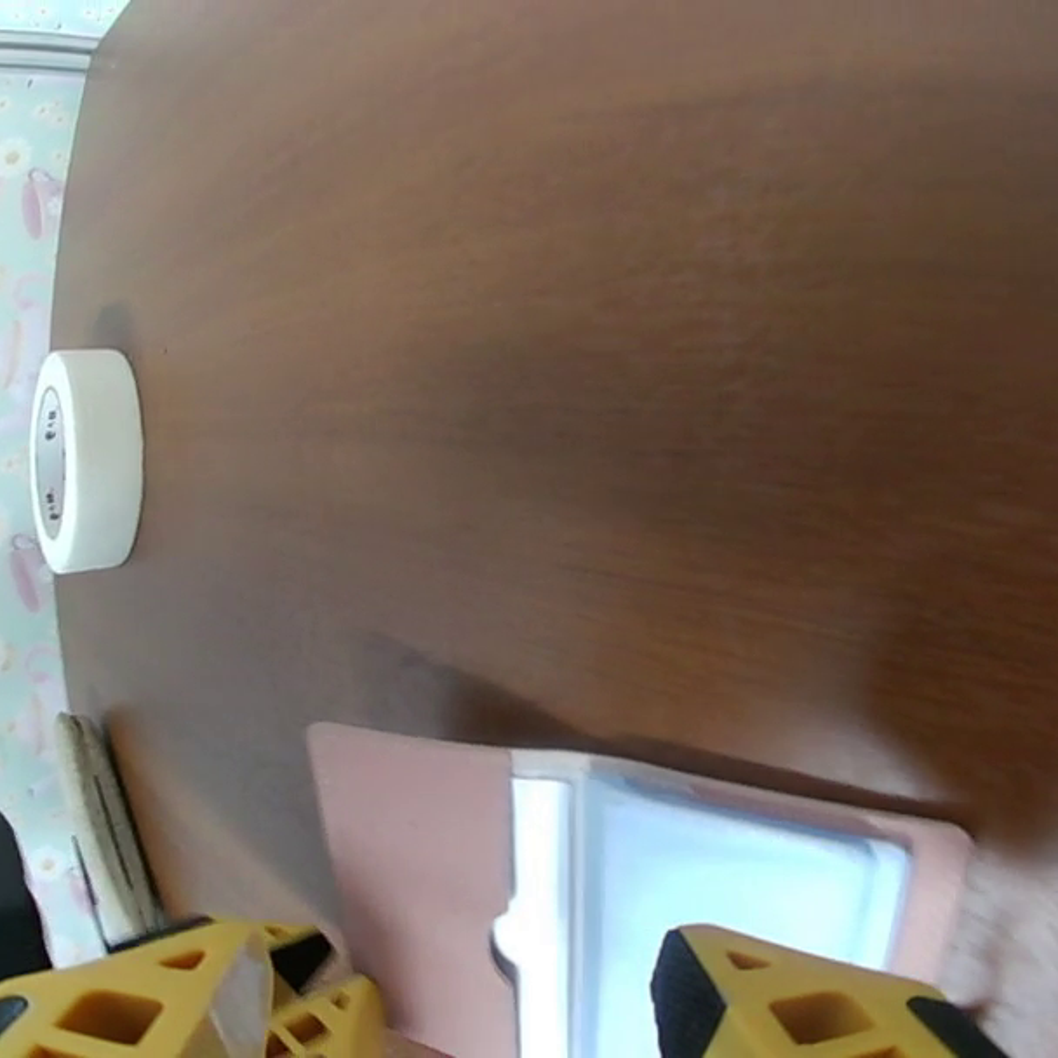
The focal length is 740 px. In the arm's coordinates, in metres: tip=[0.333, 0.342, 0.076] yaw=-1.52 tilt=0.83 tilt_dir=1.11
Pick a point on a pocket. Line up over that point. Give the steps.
Pocket: pixel (710, 870)
Going straight down, the gripper lands at: (706, 814)
Error right in the picture: about 0.002 m
Error up in the picture: about -0.012 m
Picture right, in the arm's axes = (cos(yaw), sin(yaw)) = (cos(-1.52), sin(-1.52)) = (0.051, -0.999)
Picture up, in the arm's axes = (-sin(yaw), cos(yaw)) = (0.999, 0.051)
Move = error right * picture right + error up * picture up = 0.002 * (0.051, -0.999) + (-0.012) * (0.999, 0.051) = (-0.012, -0.003) m
Target = tip + move = (0.333, 0.342) + (-0.012, -0.003) = (0.321, 0.339) m
Length of the move = sqrt((-0.012)^2 + (-0.003)^2) = 0.012 m
Already lined up (within 0.02 m)? 0.012 < 0.02, so yes
